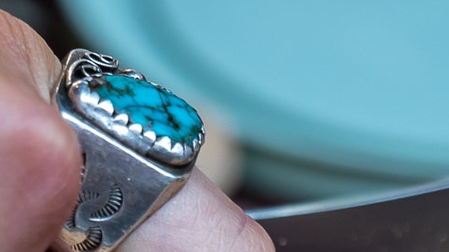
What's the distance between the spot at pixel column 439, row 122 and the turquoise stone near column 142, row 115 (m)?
0.151
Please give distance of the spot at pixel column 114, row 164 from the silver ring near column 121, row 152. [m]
0.002
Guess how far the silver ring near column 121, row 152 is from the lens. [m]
0.284
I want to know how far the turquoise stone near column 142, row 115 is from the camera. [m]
0.285
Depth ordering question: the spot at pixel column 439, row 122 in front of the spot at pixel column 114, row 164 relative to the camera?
no
